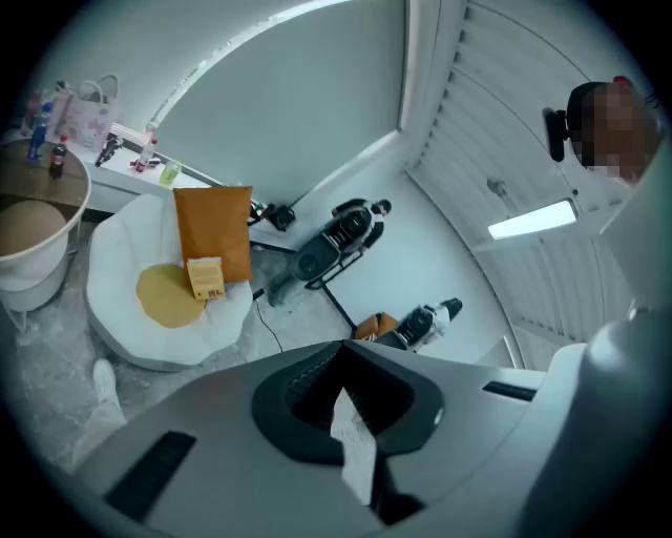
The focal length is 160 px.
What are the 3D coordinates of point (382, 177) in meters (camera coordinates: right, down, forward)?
(0.682, -1.372, 2.236)

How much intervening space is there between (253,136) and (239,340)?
1.517 meters

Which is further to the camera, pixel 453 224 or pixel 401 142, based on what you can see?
pixel 453 224

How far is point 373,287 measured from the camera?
2.800 meters

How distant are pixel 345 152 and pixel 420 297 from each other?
2543 mm

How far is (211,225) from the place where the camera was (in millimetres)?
644

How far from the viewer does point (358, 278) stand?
2843mm

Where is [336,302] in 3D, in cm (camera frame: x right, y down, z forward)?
(-3.8, 68.0, 292.9)

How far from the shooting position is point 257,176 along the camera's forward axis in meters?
1.276

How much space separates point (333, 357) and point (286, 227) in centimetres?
216.6

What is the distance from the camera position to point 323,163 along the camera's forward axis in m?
1.629

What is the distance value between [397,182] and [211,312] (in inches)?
122.84

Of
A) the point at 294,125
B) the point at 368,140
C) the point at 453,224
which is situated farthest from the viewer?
the point at 453,224

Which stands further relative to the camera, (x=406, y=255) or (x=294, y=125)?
(x=406, y=255)

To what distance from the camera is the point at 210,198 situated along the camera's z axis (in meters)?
0.616

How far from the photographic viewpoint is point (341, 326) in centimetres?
267.2

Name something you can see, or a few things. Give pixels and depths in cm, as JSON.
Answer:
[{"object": "book", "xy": [205, 278], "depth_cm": 65.1}, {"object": "orange pillow", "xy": [215, 223], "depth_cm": 65.4}]

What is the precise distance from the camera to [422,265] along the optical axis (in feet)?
8.553
